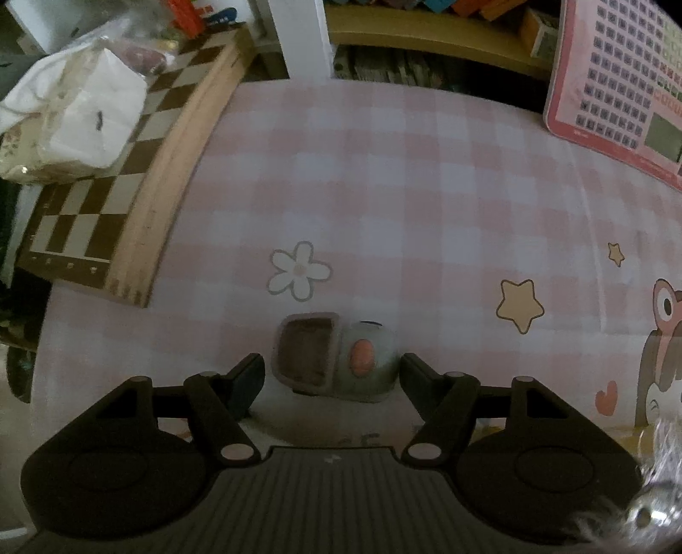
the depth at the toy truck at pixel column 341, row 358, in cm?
about 12.2 cm
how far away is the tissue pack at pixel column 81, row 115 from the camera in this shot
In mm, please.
about 140 mm
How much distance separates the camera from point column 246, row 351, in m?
about 0.184 m
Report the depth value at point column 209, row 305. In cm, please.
about 19.6 cm
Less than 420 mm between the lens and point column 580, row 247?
yes
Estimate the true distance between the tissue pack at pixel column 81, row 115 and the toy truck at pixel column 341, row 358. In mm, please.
about 222 mm
